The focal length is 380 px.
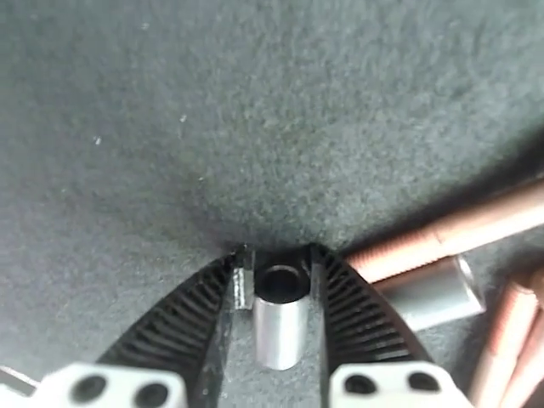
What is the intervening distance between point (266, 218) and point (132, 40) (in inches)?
2.56

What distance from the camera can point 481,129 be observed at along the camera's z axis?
0.103 metres

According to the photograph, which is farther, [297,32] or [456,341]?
[456,341]

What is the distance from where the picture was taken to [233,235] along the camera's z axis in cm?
13.4

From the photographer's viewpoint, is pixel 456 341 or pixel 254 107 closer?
pixel 254 107

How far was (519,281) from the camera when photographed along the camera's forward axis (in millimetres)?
124

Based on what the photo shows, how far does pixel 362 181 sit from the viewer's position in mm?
116

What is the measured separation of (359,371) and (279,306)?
44 millimetres

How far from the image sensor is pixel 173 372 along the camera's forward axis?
0.081 m

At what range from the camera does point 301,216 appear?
0.414 ft

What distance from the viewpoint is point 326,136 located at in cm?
11.0

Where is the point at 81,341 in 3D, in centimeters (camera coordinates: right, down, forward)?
(-8.5, 6.5, 17.5)

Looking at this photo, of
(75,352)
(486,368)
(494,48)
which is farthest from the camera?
(75,352)

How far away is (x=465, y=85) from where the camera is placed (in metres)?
0.098

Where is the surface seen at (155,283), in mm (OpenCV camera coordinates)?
(-44, 33, 152)

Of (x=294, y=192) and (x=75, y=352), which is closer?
(x=294, y=192)

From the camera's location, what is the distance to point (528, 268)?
0.124 m

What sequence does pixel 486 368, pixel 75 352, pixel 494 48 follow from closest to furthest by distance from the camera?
1. pixel 494 48
2. pixel 486 368
3. pixel 75 352

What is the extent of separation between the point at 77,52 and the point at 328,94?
0.225 ft

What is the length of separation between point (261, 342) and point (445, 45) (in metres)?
0.106

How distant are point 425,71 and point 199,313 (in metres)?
0.083

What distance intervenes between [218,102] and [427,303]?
8.9 centimetres

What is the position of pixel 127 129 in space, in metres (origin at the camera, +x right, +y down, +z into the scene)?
(-0.042, -0.020, 0.116)
